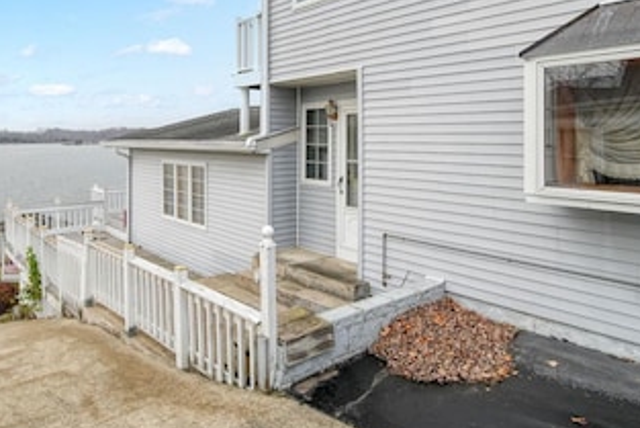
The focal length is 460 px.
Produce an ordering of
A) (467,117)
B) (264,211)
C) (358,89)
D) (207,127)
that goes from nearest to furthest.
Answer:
(467,117) → (358,89) → (264,211) → (207,127)

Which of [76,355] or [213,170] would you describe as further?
[213,170]

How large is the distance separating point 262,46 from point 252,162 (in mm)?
2019

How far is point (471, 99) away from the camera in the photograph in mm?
5352

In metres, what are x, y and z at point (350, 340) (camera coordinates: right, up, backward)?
(0.27, -1.25, -5.16)

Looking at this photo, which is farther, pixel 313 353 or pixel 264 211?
pixel 264 211

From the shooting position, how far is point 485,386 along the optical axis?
4.65 metres

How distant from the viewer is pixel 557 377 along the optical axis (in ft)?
15.7

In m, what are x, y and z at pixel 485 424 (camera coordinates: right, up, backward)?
(1.23, -1.56, -4.06)

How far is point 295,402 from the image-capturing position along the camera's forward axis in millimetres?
4363

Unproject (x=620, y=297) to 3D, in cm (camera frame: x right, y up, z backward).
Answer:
(273, -70, -479)

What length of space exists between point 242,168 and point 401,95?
10.6ft

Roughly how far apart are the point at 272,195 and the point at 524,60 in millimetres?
4295

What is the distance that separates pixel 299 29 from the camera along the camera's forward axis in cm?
709

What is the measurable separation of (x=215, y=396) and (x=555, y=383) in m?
3.05

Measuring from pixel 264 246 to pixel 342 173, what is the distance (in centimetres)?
316

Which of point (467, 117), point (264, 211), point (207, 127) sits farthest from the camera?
point (207, 127)

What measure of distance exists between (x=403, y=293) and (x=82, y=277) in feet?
15.6

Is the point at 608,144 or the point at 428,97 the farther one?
the point at 428,97

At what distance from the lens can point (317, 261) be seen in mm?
7365

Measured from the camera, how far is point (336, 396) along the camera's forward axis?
14.7ft

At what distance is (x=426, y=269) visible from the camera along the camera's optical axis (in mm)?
6146

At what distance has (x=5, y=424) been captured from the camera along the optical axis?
3971 millimetres
